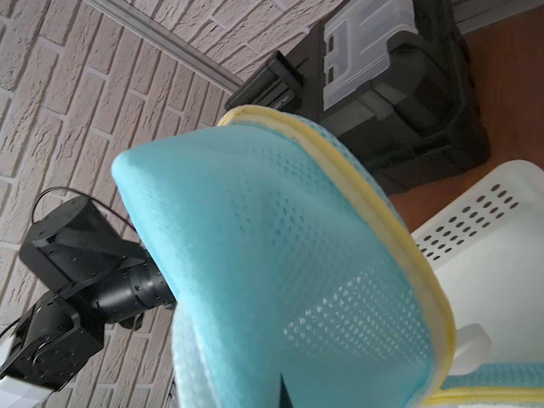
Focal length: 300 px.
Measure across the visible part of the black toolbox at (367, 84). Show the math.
Real size ≈ 24.5 cm
Endpoints: (316, 23), (445, 176)
Apparent size = √((445 - 316)² + (176 - 23)²) = 200 px
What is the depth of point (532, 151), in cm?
32.1
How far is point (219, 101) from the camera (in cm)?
84.1
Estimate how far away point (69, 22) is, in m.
0.65
